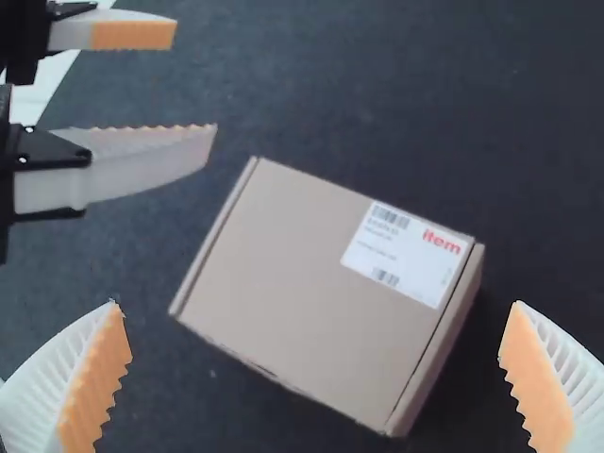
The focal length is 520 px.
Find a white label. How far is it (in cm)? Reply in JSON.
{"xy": [405, 255], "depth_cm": 30.8}
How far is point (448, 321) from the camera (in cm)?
28.7
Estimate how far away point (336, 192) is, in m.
0.339
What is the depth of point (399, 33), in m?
0.486
